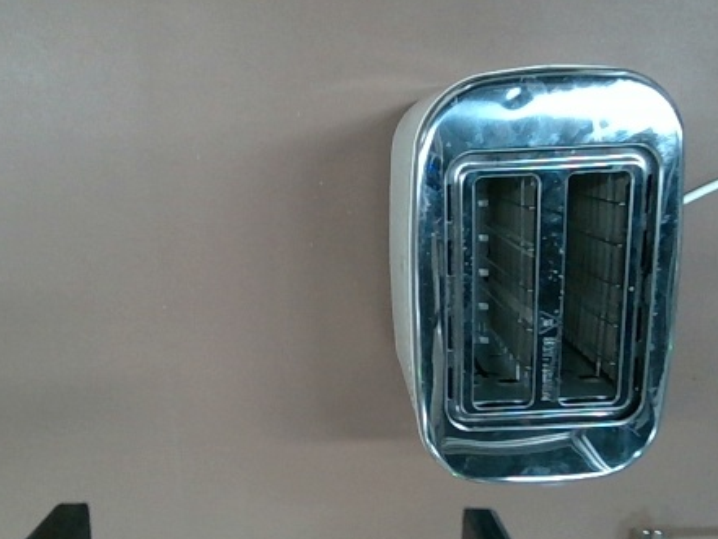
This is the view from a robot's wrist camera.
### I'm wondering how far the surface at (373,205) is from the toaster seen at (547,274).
20.2 centimetres

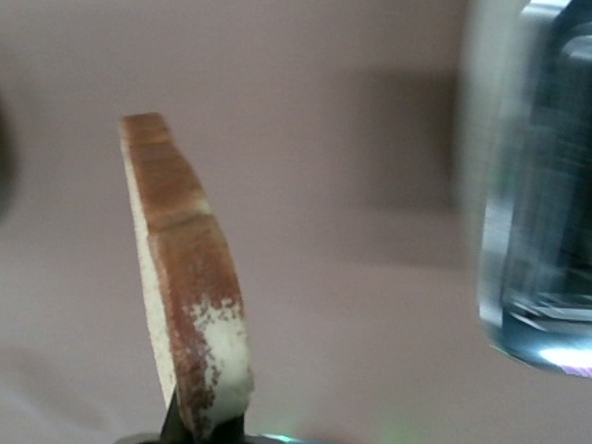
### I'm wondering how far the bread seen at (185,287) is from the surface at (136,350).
59.2 centimetres

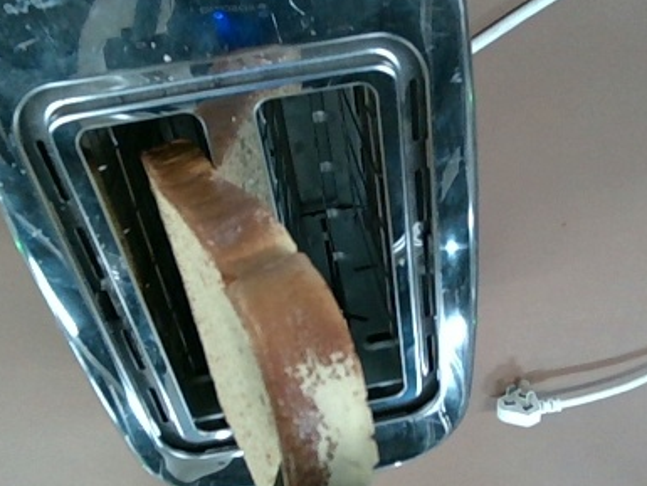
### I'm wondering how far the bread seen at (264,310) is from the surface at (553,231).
37.5 centimetres

